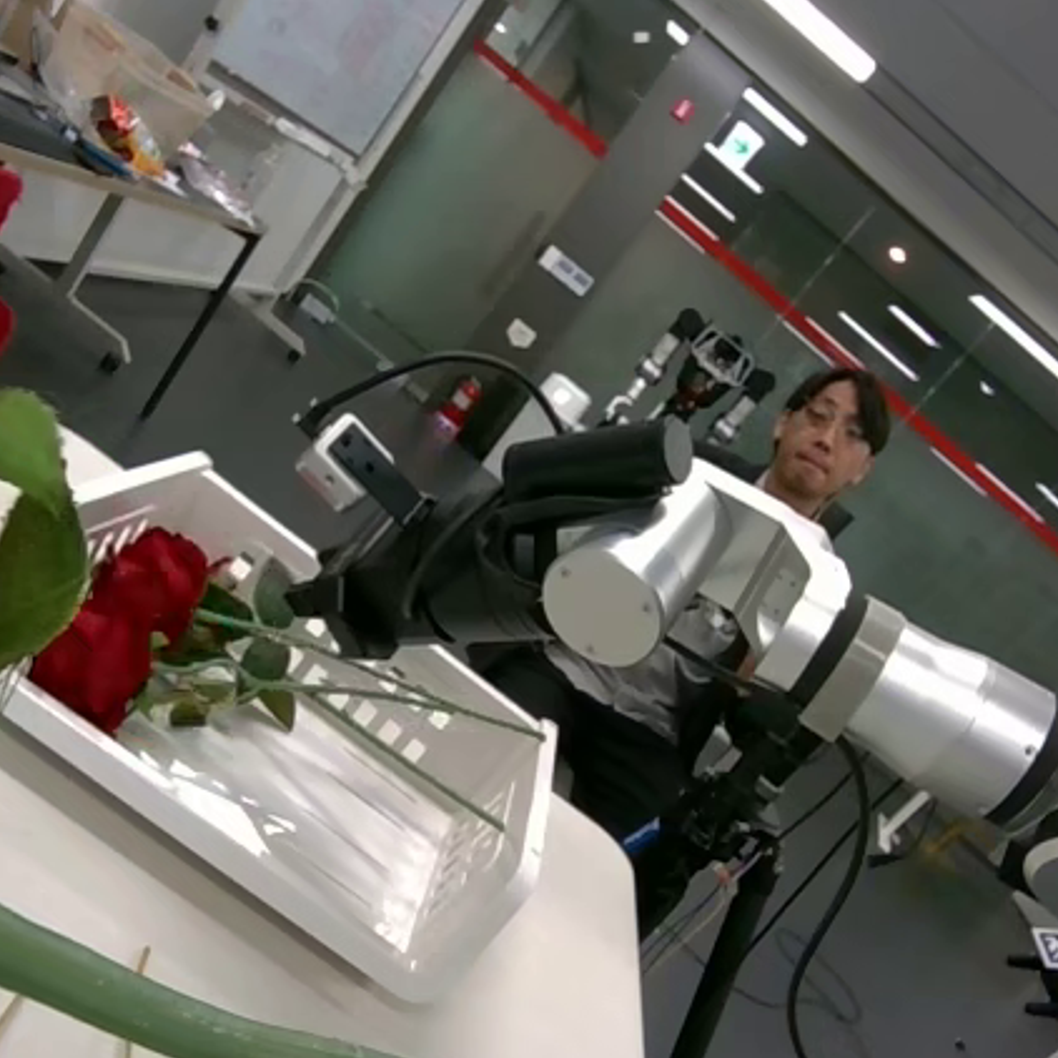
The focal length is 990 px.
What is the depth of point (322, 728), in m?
0.78
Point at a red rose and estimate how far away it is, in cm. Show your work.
Pixel: (99, 665)
Endpoints: (69, 705), (126, 620)
Apparent size = sqrt((126 - 69)^2 + (705 - 620)^2) = 102 px
Physical size: about 6.0 cm
Depth = focal length * physical size / apparent size = 990 * 6.0 / 102 = 58.2 cm
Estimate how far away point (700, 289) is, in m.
5.34
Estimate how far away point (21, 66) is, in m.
2.27
